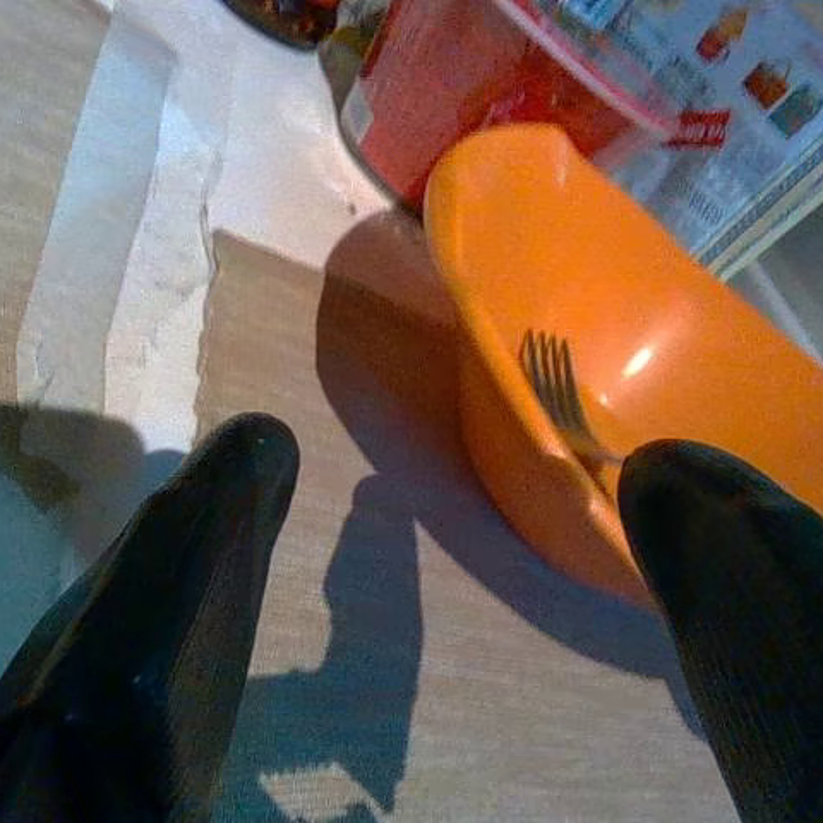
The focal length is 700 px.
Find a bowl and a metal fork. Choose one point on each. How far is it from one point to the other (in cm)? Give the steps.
Bowl: pixel (678, 355), depth ≈ 24.5 cm
Metal fork: pixel (547, 364), depth ≈ 23.6 cm
Offset across the image ≈ 4.8 cm
Depth offset = 24.5 - 23.6 = 0.9 cm
Total distance = sqrt(offset across the image^2 + depth offset^2) = sqrt(4.8^2 + 0.9^2) = 4.9 cm
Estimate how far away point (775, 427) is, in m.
0.24
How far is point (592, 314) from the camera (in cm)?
24.4
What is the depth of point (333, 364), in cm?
18.8
